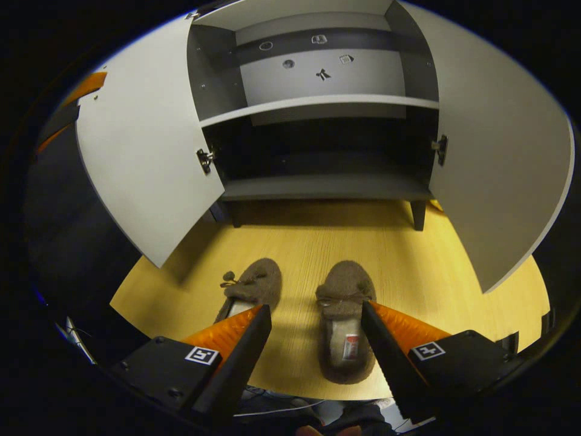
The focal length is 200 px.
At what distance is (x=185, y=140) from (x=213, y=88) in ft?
0.684

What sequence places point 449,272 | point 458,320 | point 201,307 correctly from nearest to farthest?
point 458,320 < point 449,272 < point 201,307

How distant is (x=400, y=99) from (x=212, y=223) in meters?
0.598

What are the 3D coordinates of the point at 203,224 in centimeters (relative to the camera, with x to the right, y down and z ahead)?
(-28.1, 2.2, 58.0)

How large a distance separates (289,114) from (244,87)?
0.634 feet

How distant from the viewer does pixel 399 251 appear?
35.1 centimetres

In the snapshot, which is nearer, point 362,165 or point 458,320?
point 458,320

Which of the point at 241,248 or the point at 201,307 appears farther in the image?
the point at 241,248

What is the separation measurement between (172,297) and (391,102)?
627mm

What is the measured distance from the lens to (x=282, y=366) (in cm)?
21.8

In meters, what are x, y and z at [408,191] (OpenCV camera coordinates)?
(0.227, -0.062, 0.323)

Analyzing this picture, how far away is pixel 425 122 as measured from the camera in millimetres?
286

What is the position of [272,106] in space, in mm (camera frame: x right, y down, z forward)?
(-37, -218, 284)

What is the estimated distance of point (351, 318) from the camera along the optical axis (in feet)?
0.739

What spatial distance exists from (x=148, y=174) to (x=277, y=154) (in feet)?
1.510

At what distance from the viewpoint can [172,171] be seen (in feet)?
0.945

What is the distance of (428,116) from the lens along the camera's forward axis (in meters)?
0.266

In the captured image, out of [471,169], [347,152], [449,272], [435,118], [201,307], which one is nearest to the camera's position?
[471,169]

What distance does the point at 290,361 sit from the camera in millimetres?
223

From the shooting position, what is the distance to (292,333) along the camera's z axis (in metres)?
0.267

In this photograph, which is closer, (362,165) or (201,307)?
(201,307)

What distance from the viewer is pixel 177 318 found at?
0.314 metres

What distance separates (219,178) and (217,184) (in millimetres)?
29
